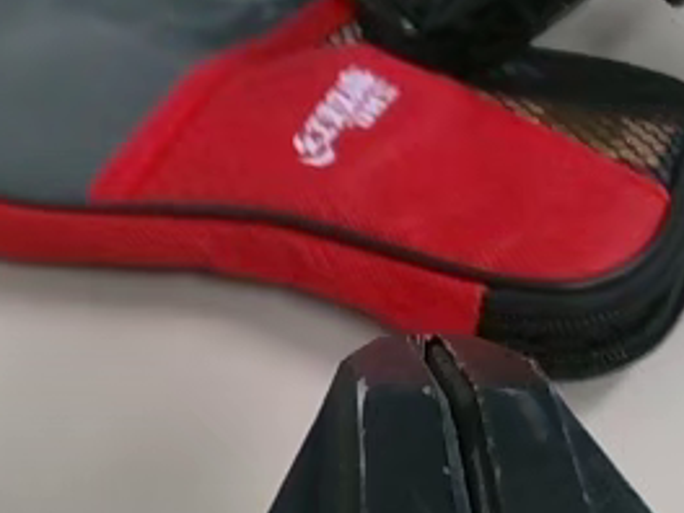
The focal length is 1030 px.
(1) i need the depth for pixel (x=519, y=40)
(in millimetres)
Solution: around 257mm
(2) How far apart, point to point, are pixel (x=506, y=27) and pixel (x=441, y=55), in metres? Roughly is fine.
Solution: around 0.02m
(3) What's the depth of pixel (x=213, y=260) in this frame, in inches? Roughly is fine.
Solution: around 9in
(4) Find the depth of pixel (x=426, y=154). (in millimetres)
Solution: around 225mm
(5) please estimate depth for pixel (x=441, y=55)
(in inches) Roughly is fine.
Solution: around 10in
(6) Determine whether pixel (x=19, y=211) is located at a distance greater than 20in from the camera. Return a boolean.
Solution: false
